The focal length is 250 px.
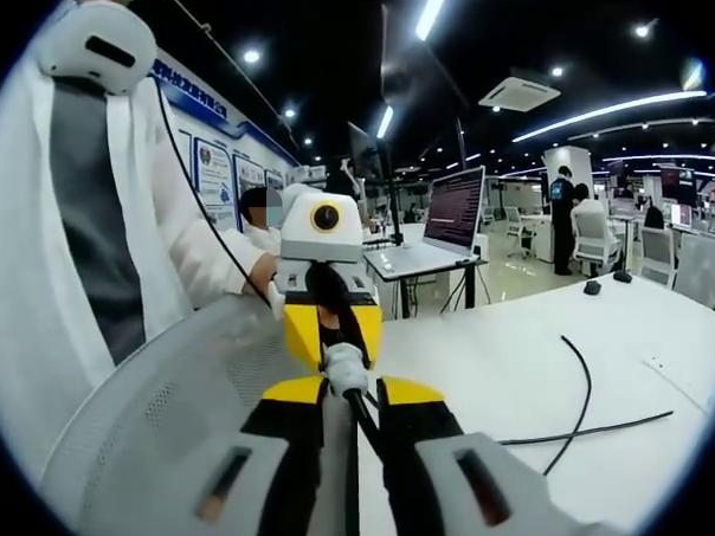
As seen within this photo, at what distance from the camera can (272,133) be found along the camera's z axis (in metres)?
3.272

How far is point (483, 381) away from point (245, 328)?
0.382 m

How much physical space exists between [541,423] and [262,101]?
11.928 ft

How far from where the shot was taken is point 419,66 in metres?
0.463

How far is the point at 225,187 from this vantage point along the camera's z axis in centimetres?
208.1

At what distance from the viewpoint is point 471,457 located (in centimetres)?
4.8

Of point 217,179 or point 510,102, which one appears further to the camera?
point 510,102

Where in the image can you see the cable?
(366,421)

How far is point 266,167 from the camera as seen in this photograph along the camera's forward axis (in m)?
3.178

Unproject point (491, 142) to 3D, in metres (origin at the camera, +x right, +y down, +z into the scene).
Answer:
(2.984, -2.788, 4.458)

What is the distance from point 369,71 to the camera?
2328 mm

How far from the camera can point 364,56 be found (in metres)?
1.995

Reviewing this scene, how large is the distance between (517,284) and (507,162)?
357.4 cm

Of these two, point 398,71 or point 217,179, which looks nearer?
point 398,71

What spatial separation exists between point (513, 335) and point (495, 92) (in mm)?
3206

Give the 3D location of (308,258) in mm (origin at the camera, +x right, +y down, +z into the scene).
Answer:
(-46, -9, 230)

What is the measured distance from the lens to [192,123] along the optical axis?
4.845ft

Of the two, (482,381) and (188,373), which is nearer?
(188,373)

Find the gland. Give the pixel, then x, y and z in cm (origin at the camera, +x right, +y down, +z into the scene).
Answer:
[343, 366], at (-0.7, 4.8, 11.6)
